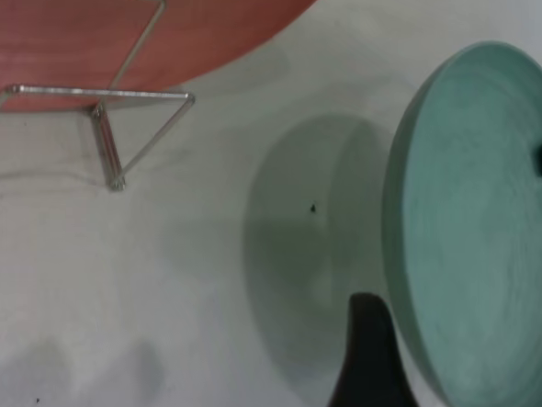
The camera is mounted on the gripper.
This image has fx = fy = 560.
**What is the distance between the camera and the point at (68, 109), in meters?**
0.266 meters

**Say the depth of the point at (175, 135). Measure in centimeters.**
29.7 centimeters

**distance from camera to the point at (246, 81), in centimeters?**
33.5 centimeters

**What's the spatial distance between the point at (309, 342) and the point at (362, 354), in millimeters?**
220 millimeters

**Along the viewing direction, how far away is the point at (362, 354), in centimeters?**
9.9 centimeters

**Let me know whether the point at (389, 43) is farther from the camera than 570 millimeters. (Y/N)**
N

